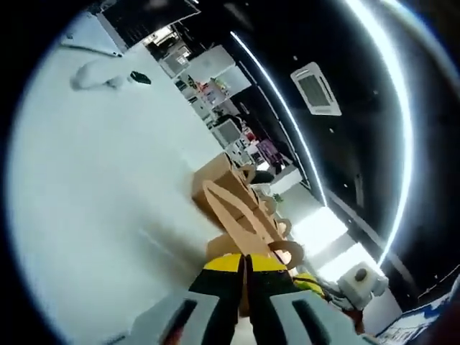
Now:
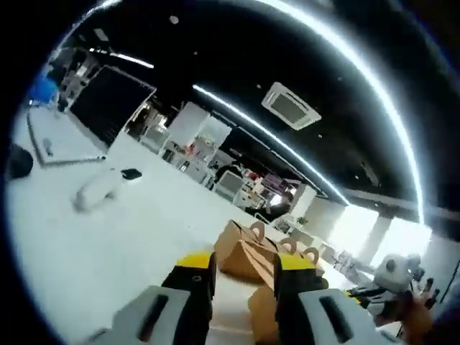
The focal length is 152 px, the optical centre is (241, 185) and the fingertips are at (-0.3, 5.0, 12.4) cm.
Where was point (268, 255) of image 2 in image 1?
[249, 201]
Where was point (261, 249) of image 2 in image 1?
[244, 192]
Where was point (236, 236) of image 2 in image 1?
[224, 168]
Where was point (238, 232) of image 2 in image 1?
[229, 165]
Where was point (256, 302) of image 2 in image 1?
[214, 251]
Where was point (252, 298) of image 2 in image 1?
[212, 243]
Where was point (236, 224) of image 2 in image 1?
[228, 158]
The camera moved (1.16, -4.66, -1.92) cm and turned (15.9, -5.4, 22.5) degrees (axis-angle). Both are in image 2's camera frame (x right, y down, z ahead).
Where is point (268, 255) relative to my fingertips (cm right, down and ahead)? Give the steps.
Same point in image 1: (249, 201)
Lens distortion: too large to triangulate
Estimated depth ≈ 27.7 cm
Right of the camera ≈ 5.3 cm
Down from the camera ≈ 13.9 cm
From the fingertips = (right, down, depth) - fingertips = (5.3, 13.9, 27.7) - (-0.3, 5.0, 12.4) = (5.6, 8.9, 15.3) cm
Between the fingers? no
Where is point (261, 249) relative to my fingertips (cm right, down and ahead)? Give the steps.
Same point in image 1: (244, 192)
Lens distortion: too large to triangulate
Estimated depth ≈ 27.0 cm
Right of the camera ≈ 3.7 cm
Down from the camera ≈ 12.1 cm
From the fingertips = (right, down, depth) - fingertips = (3.7, 12.1, 27.0) - (-0.3, 5.0, 12.4) = (4.0, 7.1, 14.6) cm
Between the fingers? no
